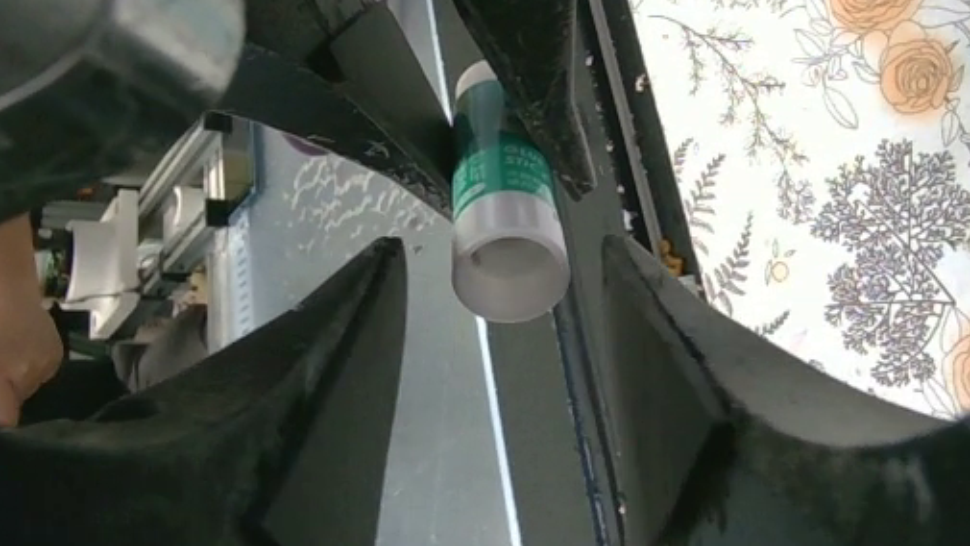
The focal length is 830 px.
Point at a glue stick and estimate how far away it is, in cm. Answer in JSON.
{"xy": [508, 223], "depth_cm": 13.7}
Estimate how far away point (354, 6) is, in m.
0.156
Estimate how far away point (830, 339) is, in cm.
30.9
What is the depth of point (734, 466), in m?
0.066
